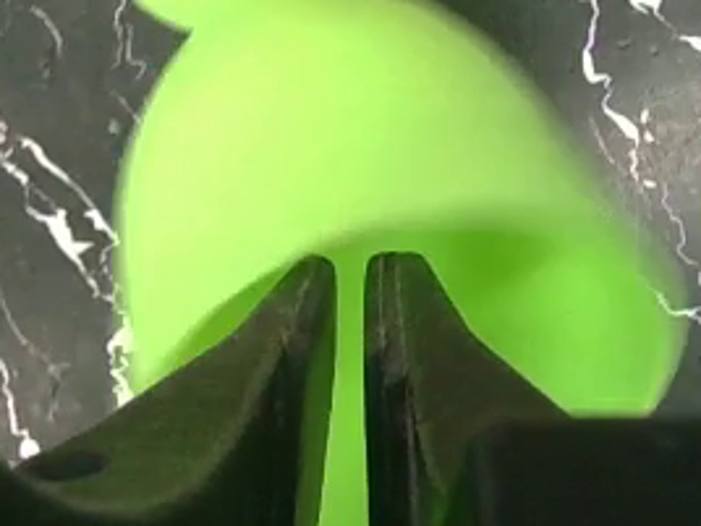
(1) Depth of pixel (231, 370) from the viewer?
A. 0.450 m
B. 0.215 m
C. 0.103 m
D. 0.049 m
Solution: C
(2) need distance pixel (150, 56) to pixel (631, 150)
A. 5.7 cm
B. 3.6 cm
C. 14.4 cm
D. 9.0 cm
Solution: C
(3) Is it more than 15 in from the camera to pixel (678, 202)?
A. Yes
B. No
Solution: B
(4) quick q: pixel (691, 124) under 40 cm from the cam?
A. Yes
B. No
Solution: A
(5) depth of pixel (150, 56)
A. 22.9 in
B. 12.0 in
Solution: B
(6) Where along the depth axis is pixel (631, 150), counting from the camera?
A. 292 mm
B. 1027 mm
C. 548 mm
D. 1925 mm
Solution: A
